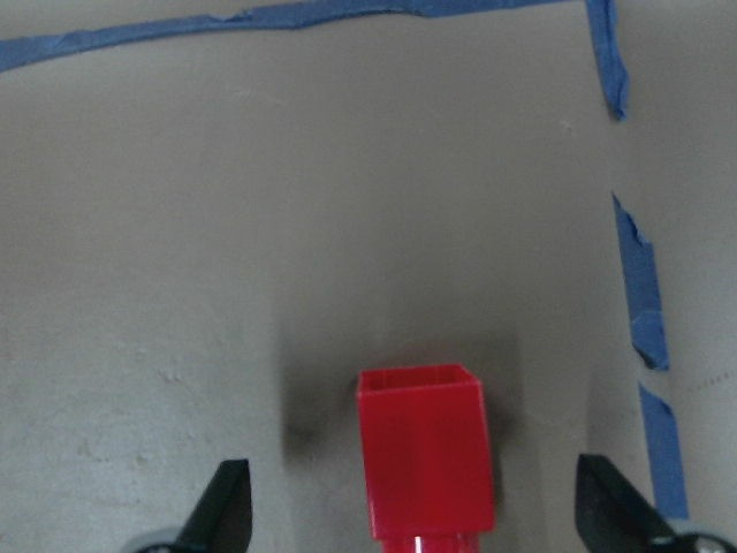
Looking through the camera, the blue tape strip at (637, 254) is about 16.4 cm away.
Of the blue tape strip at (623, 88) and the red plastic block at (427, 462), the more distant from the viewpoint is the blue tape strip.
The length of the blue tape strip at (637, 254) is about 4.6 cm.
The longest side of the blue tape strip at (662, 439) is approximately 3.8 cm.
